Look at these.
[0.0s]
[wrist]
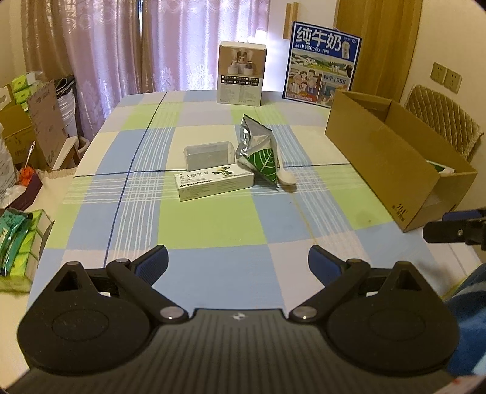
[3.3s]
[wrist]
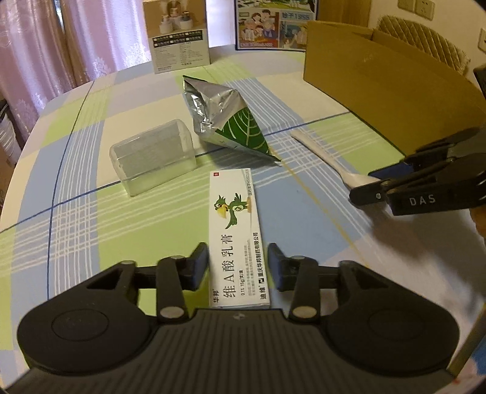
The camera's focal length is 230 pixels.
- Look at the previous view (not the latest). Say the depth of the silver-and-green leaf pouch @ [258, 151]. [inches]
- Looks like 15 inches.
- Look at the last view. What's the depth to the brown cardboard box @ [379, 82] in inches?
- About 10 inches from the camera.
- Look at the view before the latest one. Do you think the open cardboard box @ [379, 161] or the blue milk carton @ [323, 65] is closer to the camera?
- Going with the open cardboard box.
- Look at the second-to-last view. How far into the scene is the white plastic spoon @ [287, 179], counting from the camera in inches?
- Close to 15 inches.
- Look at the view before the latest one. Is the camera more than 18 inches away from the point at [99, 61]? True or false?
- True
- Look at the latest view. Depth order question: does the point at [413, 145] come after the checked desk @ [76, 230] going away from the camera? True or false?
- True
